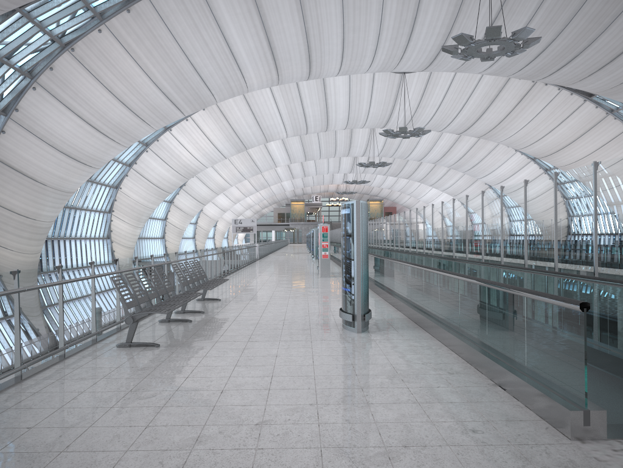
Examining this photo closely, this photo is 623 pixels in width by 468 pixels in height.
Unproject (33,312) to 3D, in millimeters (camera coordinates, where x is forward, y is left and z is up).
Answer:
(5667, 2923, -828)

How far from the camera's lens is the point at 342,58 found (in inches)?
1217

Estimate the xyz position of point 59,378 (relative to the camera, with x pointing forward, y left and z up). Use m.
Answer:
(5.29, 2.47, -1.42)

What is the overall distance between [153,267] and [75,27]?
740 inches

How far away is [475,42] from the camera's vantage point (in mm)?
22050

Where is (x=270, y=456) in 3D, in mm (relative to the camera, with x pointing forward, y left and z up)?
(3356, 255, -1383)

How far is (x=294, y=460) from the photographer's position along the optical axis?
3.29 meters

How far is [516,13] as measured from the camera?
2753cm

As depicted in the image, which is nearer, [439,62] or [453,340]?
[453,340]

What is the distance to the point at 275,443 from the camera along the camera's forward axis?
140 inches

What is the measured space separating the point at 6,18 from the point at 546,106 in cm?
3928

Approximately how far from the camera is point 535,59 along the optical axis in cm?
3123

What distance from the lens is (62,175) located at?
3029 cm

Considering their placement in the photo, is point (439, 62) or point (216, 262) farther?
point (439, 62)

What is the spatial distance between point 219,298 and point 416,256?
566 cm

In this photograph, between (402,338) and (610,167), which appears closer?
(610,167)

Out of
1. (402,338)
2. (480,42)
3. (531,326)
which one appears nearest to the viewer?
(531,326)

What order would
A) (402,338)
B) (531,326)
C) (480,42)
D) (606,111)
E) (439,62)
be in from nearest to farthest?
(531,326), (402,338), (480,42), (439,62), (606,111)

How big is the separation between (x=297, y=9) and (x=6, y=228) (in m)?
19.4

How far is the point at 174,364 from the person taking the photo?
19.1ft

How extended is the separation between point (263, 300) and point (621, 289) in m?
7.67

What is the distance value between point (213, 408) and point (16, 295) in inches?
96.8

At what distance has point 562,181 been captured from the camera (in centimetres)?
703
